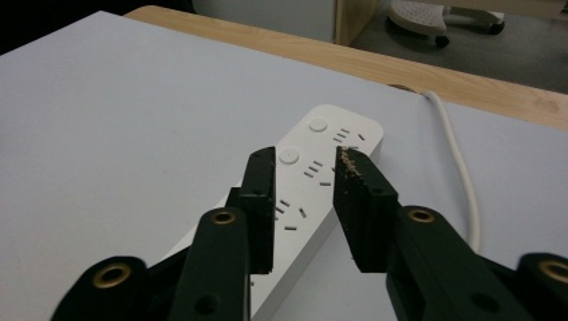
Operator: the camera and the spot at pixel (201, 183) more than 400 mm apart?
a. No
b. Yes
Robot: a
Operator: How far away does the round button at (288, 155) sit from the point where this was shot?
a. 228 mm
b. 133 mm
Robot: a
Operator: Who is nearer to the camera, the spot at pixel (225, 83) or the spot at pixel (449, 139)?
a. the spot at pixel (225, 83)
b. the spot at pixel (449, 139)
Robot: b
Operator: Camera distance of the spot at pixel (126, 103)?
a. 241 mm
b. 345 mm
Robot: b
